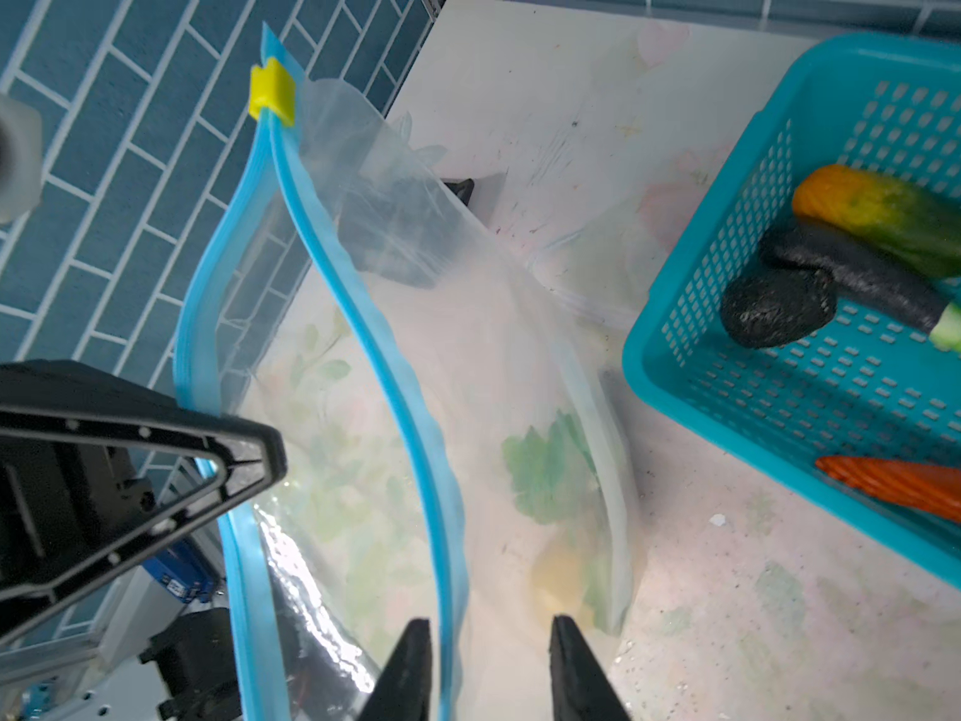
Lining up with the dark eggplant at (864,275) — what's the left/right and up/down move for the gripper?
A. 280 millimetres right, then 22 millimetres up
B. 280 millimetres right, then 22 millimetres down
C. 280 millimetres left, then 22 millimetres up
D. 280 millimetres left, then 22 millimetres down
A
Lining up with the orange-green cucumber at (898,220) — what's the left/right and up/down move for the gripper?
A. 294 millimetres left, then 57 millimetres up
B. 294 millimetres left, then 57 millimetres down
C. 294 millimetres right, then 57 millimetres down
D. 294 millimetres right, then 57 millimetres up
D
how much further forward from the gripper tips to the orange-green cucumber at (898,220)
A. 425 millimetres
B. 256 millimetres
C. 706 millimetres
B
In the direction the fingers point, how far is the dark eggplant at (864,275) ahead of the jaws?
A. 76 millimetres
B. 250 millimetres
C. 454 millimetres
D. 138 millimetres
B
Horizontal alignment with the orange carrot at (951,495) requires moving which way, left or right?
A. right
B. left
A
